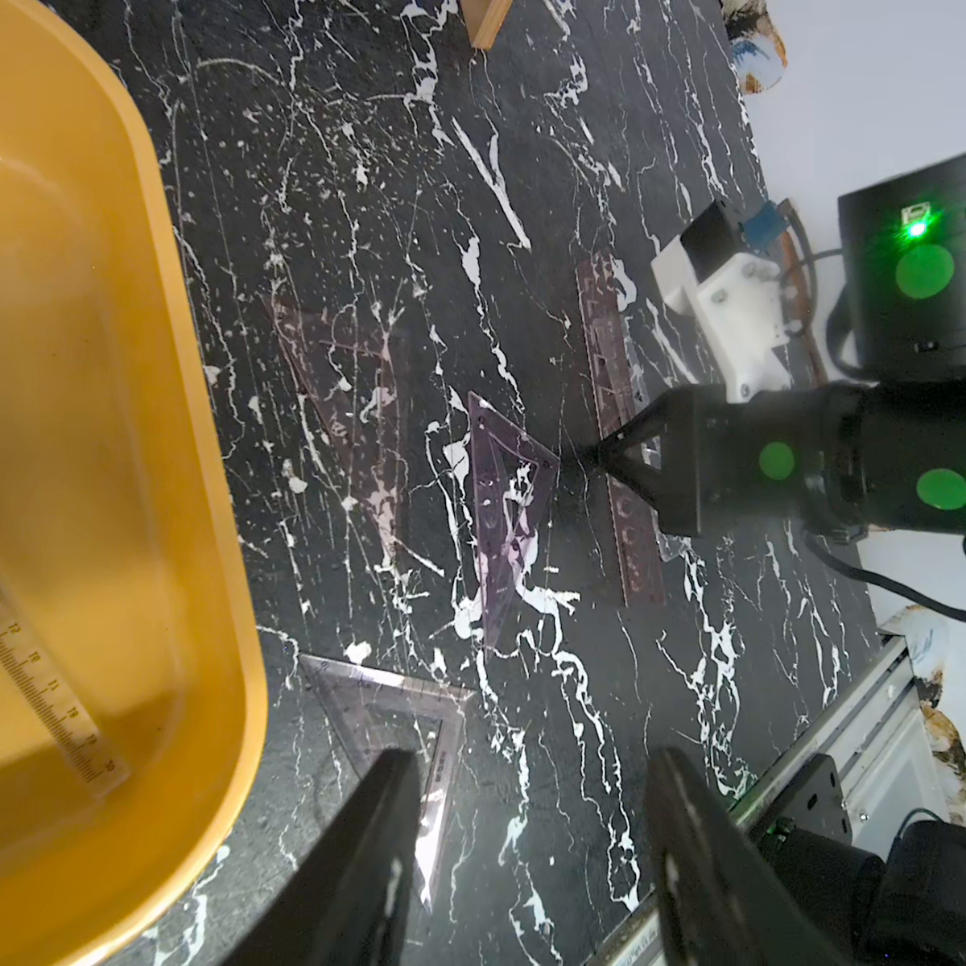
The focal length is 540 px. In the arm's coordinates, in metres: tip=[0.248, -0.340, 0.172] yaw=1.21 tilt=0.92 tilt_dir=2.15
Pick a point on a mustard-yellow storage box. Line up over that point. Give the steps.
Mustard-yellow storage box: pixel (201, 468)
Where the gripper would land: (294, 682)
Gap right in the image: about -0.048 m
Gap up in the image: about 0.064 m
Image right, in the arm's axes = (cos(yaw), sin(yaw)) = (cos(1.21), sin(1.21)) = (0.353, 0.936)
Image up, in the arm's axes = (-sin(yaw), cos(yaw)) = (-0.936, 0.353)
Move = gap right * image right + gap up * image up = -0.048 * (0.353, 0.936) + 0.064 * (-0.936, 0.353) = (-0.077, -0.022) m
Target = tip + move = (0.248, -0.340) + (-0.077, -0.022) = (0.171, -0.362) m
Distance to move = sqrt((-0.077)^2 + (-0.022)^2) = 0.080 m
Lined up already (within 0.02 m)? 0.080 >= 0.02, so no
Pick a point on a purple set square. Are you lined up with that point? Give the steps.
Purple set square: pixel (509, 509)
Where the gripper would land: (294, 682)
Gap right in the image: about 0.103 m
Gap up in the image: about 0.076 m
Image right, in the arm's axes = (cos(yaw), sin(yaw)) = (cos(1.21), sin(1.21)) = (0.353, 0.936)
Image up, in the arm's axes = (-sin(yaw), cos(yaw)) = (-0.936, 0.353)
Move = gap right * image right + gap up * image up = 0.103 * (0.353, 0.936) + 0.076 * (-0.936, 0.353) = (-0.035, 0.123) m
Target = tip + move = (0.248, -0.340) + (-0.035, 0.123) = (0.213, -0.217) m
Distance to move = sqrt((-0.035)^2 + 0.123^2) = 0.128 m
Lined up (within 0.02 m)? 0.128 >= 0.02, so no
